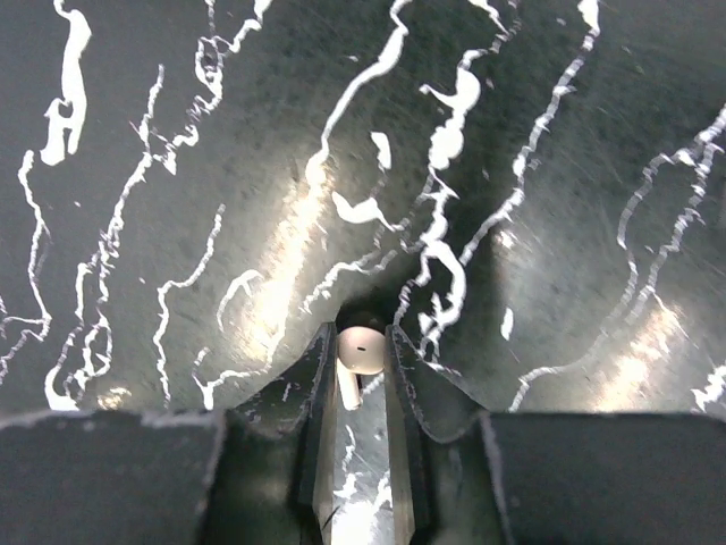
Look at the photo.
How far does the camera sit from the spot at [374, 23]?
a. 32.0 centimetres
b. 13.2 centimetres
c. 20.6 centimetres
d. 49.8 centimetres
b
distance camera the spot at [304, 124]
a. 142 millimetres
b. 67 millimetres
a
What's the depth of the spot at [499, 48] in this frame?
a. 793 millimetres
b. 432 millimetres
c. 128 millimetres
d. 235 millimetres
c
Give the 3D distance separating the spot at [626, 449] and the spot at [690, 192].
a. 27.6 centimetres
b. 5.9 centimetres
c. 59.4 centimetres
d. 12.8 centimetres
d
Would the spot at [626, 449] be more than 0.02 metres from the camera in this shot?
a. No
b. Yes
b
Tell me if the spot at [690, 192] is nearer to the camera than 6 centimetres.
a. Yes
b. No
b
